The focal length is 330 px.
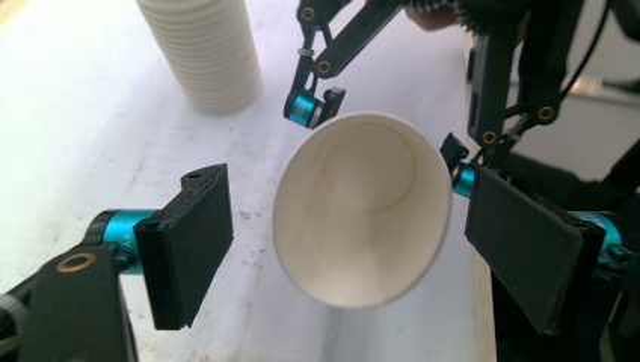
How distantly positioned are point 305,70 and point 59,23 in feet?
1.265

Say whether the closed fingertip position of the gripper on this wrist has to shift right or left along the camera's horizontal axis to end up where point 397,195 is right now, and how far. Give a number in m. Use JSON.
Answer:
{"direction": "right", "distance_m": 0.028}

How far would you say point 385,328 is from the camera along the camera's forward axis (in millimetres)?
203

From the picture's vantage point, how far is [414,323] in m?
0.203

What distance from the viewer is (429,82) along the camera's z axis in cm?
30.8

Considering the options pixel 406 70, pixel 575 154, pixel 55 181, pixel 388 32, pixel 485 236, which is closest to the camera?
pixel 485 236

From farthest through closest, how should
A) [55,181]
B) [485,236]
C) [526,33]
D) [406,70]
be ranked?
1. [406,70]
2. [55,181]
3. [526,33]
4. [485,236]

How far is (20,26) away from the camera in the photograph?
0.367m

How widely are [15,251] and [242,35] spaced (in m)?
0.228

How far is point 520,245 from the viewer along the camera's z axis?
8.0 cm

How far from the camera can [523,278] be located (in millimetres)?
79

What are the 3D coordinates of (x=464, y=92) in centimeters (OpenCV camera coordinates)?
(13.2, -8.1, 30.0)

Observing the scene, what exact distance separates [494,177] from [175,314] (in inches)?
3.51

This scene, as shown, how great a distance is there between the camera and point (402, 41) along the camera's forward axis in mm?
338

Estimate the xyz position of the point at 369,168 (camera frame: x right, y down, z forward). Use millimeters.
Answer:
(23, -6, 155)

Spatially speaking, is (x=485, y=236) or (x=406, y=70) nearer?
(x=485, y=236)

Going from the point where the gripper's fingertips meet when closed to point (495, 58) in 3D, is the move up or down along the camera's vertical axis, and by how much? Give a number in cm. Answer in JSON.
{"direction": "up", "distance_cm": 5.6}

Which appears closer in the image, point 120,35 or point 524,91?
point 524,91

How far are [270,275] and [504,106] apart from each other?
0.168 meters

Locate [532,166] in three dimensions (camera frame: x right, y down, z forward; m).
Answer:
(0.248, -0.016, 0.382)

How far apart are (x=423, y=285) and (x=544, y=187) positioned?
0.808ft

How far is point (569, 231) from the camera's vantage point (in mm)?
66

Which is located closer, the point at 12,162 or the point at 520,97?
the point at 520,97

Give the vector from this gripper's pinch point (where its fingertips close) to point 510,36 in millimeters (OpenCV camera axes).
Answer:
(64, -63, 12)

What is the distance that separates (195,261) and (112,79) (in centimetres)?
32.0

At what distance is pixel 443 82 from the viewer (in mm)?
308

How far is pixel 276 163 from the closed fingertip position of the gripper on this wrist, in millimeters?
160
